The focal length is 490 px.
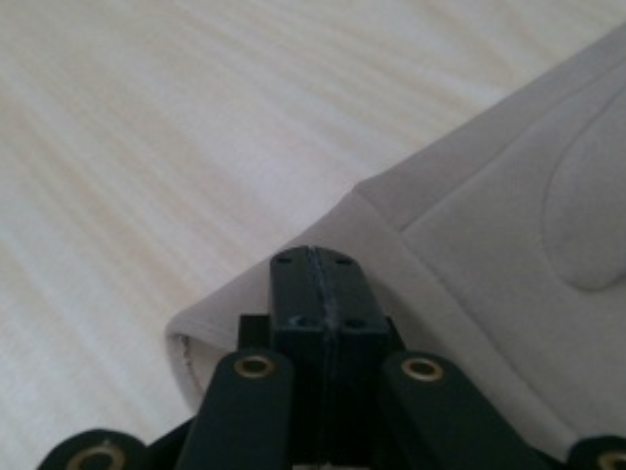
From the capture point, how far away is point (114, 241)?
12.8cm

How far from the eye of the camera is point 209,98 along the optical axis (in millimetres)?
147

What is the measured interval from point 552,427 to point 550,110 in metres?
0.076

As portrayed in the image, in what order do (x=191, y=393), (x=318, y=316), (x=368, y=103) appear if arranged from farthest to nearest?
(x=368, y=103), (x=191, y=393), (x=318, y=316)

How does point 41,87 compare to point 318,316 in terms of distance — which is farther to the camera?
point 41,87

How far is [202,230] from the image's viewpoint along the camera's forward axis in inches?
5.06

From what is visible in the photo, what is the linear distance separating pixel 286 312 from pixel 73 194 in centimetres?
9.1

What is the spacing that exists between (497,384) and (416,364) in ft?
0.112

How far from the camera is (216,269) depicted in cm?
12.4

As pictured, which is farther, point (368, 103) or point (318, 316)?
point (368, 103)

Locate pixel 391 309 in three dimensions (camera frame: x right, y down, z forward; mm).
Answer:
(15, 15, 101)

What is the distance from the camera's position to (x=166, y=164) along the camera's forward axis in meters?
0.138

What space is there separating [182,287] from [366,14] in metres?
0.103

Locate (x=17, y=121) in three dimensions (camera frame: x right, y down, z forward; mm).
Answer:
(-93, -36, 147)

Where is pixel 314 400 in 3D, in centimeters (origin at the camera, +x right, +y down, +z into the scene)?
(0.0, 2.5, 7.3)

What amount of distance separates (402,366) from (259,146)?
8.7 centimetres

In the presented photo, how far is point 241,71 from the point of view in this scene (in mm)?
151

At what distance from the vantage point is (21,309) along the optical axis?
0.121 metres

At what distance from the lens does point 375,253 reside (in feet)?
0.358

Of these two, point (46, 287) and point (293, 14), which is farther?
point (293, 14)

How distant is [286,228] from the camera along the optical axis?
0.129 meters

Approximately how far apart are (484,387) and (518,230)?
0.114 feet

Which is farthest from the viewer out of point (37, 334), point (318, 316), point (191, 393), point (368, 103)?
point (368, 103)
